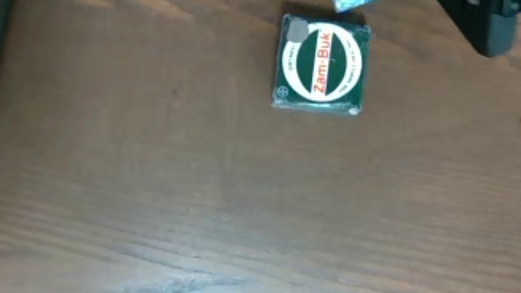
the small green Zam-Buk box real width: 6.1 cm
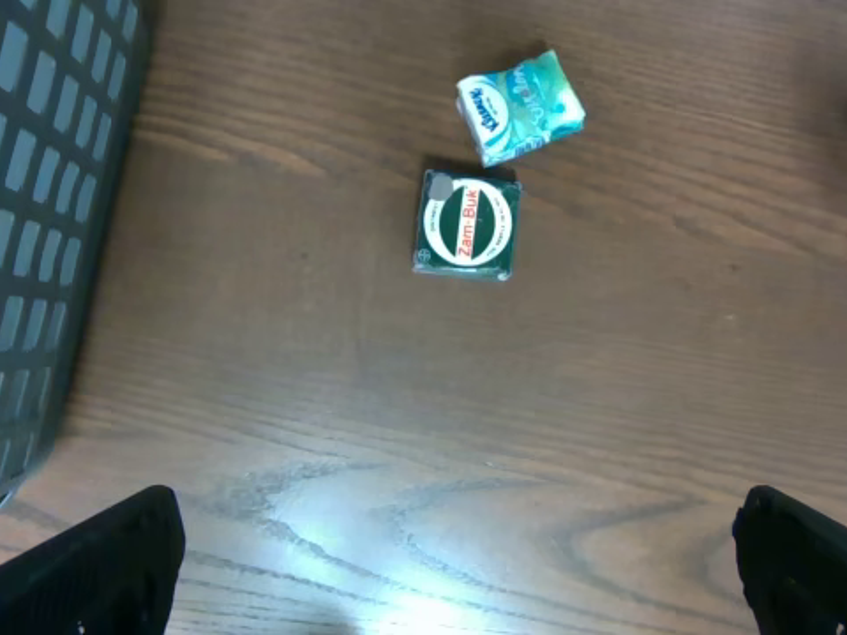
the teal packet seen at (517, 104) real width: 6.9 cm
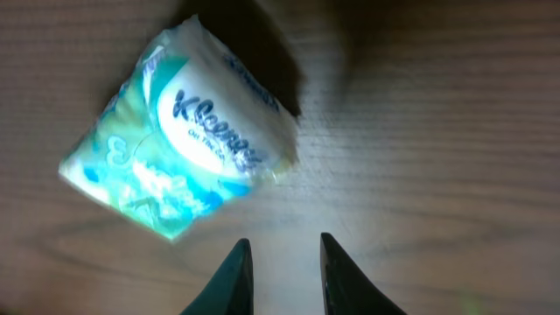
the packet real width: 4.5 cm
